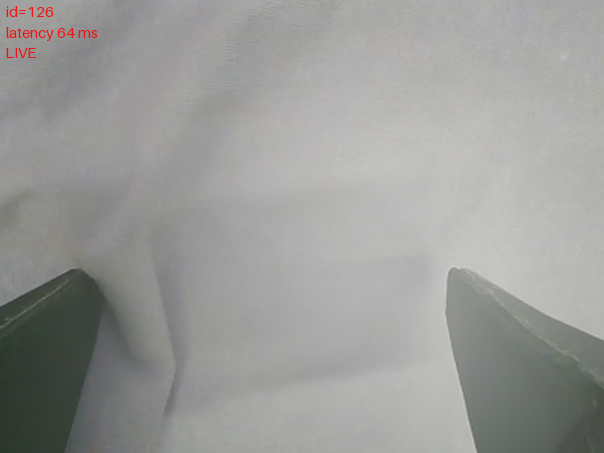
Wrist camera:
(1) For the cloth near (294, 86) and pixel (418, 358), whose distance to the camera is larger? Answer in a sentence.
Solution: It would be pixel (418, 358).
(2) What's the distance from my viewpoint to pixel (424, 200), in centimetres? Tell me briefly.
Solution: Somewhere near 16.2 cm.
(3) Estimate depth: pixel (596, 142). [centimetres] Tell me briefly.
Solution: About 16.5 cm from the camera.
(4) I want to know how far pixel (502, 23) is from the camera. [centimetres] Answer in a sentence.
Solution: It's about 15.3 cm away.
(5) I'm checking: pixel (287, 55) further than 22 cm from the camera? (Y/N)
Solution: N
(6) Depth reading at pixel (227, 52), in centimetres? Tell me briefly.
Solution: About 14.5 cm from the camera.
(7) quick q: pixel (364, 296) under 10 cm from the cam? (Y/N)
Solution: N
